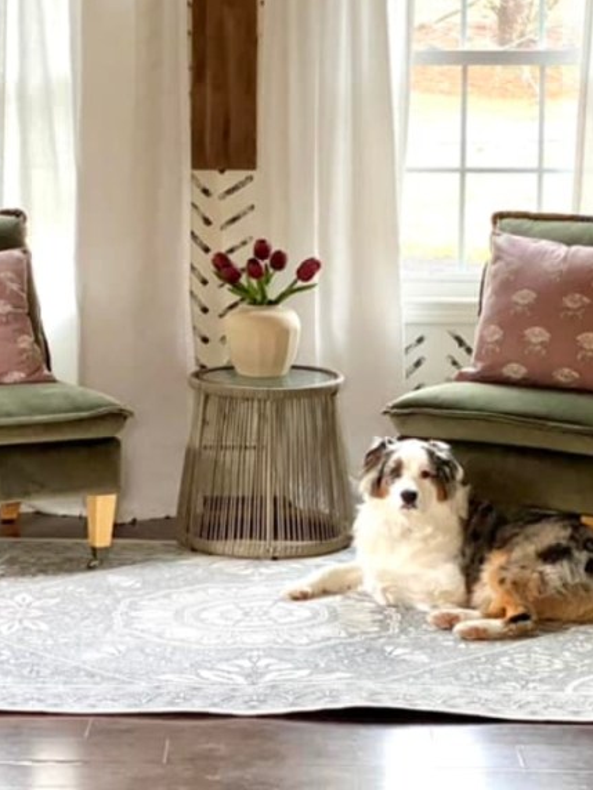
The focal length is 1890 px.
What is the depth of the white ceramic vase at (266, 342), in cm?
533.2
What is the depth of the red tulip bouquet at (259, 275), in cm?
539.1
